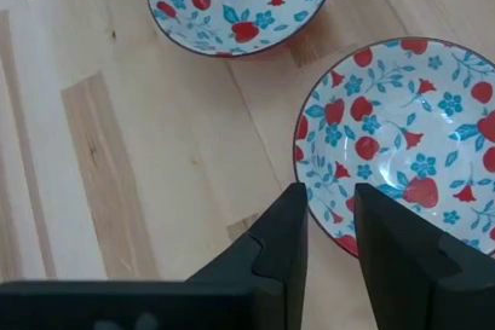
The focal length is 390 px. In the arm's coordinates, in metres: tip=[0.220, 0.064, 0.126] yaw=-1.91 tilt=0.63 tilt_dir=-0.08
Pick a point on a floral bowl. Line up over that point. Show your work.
Floral bowl: pixel (415, 125)
Spot straight below the gripper: (350, 213)
Offset right in the image ~ 0.042 m
Offset up in the image ~ 0.053 m
Image right, in the arm's axes = (cos(yaw), sin(yaw)) = (cos(-1.91), sin(-1.91)) = (-0.333, -0.943)
Image up, in the arm's axes = (-sin(yaw), cos(yaw)) = (0.943, -0.333)
Move = offset right * image right + offset up * image up = 0.042 * (-0.333, -0.943) + 0.053 * (0.943, -0.333) = (0.036, -0.057) m
Target = tip + move = (0.220, 0.064) + (0.036, -0.057) = (0.256, 0.007) m
Length of the move = sqrt(0.036**2 + (-0.057)**2) = 0.067 m
Already lined up (within 0.02 m)? 0.067 >= 0.02, so no
